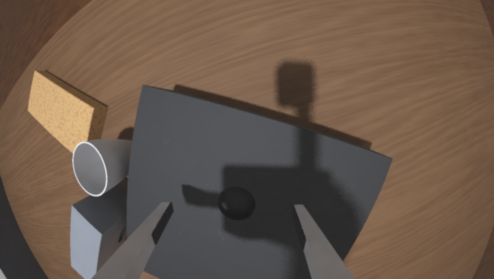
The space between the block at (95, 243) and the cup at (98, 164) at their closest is 0.011 m.
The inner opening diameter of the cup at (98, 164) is 0.048 m.
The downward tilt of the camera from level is 81 deg.
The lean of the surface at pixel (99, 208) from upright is 0 deg.
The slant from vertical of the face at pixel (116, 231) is 0 deg.
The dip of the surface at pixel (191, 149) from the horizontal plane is 0 deg.
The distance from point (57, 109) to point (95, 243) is 0.188 m.
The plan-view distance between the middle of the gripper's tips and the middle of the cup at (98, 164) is 0.133 m.
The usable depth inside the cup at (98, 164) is 0.070 m.
